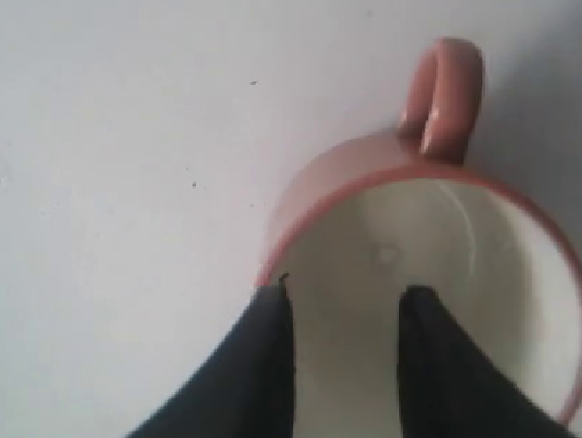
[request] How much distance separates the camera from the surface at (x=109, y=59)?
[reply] 23.8 cm
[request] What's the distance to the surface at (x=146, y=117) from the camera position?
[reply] 24.0 cm
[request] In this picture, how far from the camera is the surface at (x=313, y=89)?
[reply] 23.6 cm
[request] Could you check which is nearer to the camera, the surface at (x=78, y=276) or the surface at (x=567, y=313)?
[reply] The surface at (x=567, y=313)
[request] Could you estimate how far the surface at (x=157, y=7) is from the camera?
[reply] 23.5 cm
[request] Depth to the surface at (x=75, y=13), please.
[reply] 23.6 cm
